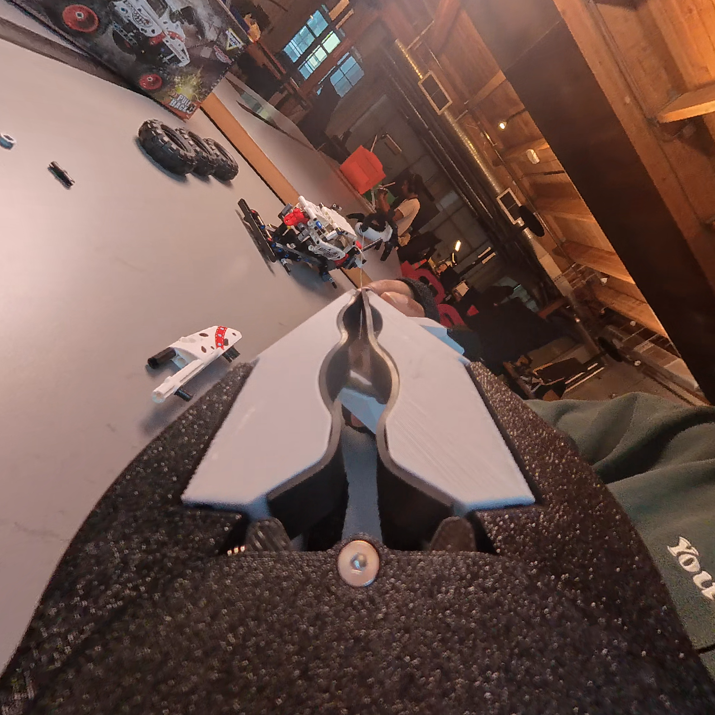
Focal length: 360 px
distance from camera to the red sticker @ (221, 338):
9.9 in
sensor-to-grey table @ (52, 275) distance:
7.6 in
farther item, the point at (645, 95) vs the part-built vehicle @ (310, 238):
The point at (645, 95)
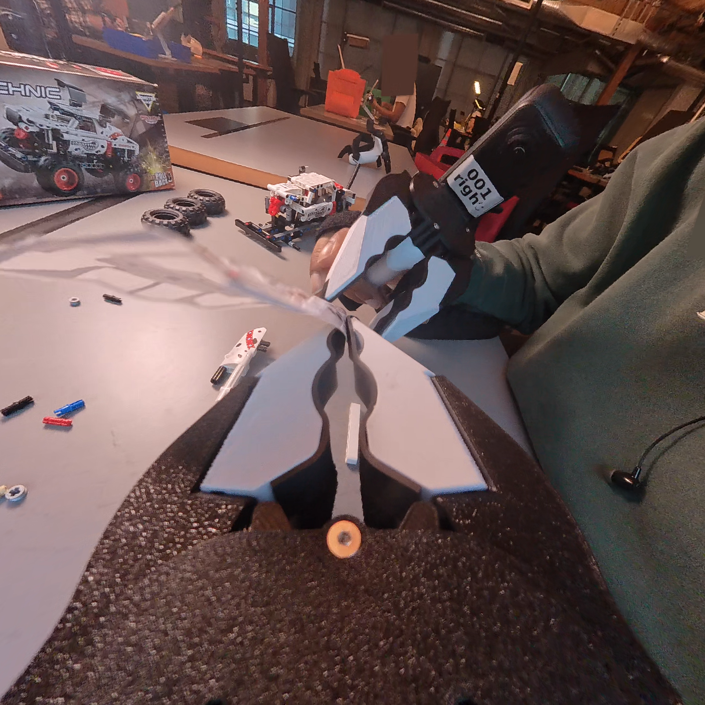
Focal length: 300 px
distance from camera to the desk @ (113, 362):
9.6 in
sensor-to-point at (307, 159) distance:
31.6 in
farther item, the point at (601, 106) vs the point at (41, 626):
The point at (601, 106)
